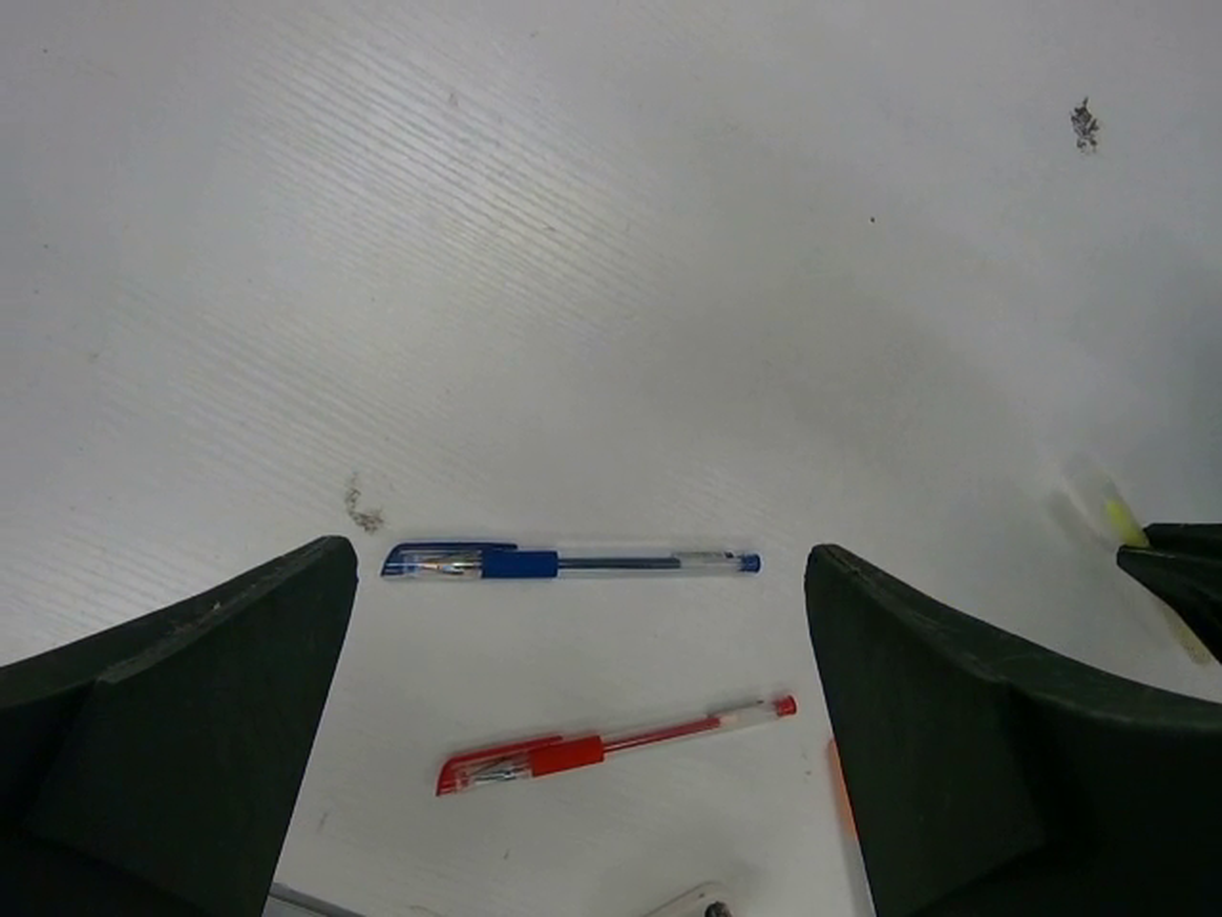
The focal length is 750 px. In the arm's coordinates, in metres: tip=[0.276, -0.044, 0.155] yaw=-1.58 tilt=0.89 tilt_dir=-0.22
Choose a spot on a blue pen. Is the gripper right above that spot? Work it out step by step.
Blue pen: at (568, 562)
Going straight down, the gripper lands at: (498, 506)
Gap right in the picture ≈ 0.027 m
Gap up in the picture ≈ -0.022 m
Picture right, in the arm's axes = (cos(yaw), sin(yaw)) = (cos(-1.58), sin(-1.58)) = (-0.009, -1.000)
Picture up, in the arm's axes = (-sin(yaw), cos(yaw)) = (1.000, -0.009)
Move = gap right * picture right + gap up * picture up = 0.027 * (-0.009, -1.000) + (-0.022) * (1.000, -0.009) = (-0.022, -0.027) m
New position = tip + move = (0.276, -0.044) + (-0.022, -0.027) = (0.254, -0.071) m
Distance to move = sqrt((-0.022)^2 + (-0.027)^2) = 0.035 m
Lined up (within 0.02 m)? 0.035 >= 0.02, so no
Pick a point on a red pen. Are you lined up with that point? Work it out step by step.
Red pen: at (611, 744)
Going straight down, the gripper lands at: (498, 506)
Gap right in the picture ≈ 0.046 m
Gap up in the picture ≈ -0.097 m
Picture right, in the arm's axes = (cos(yaw), sin(yaw)) = (cos(-1.58), sin(-1.58)) = (-0.009, -1.000)
Picture up, in the arm's axes = (-sin(yaw), cos(yaw)) = (1.000, -0.009)
Move = gap right * picture right + gap up * picture up = 0.046 * (-0.009, -1.000) + (-0.097) * (1.000, -0.009) = (-0.097, -0.045) m
New position = tip + move = (0.276, -0.044) + (-0.097, -0.045) = (0.179, -0.089) m
Distance to move = sqrt((-0.097)^2 + (-0.045)^2) = 0.107 m
Lined up (within 0.02 m)? 0.107 >= 0.02, so no
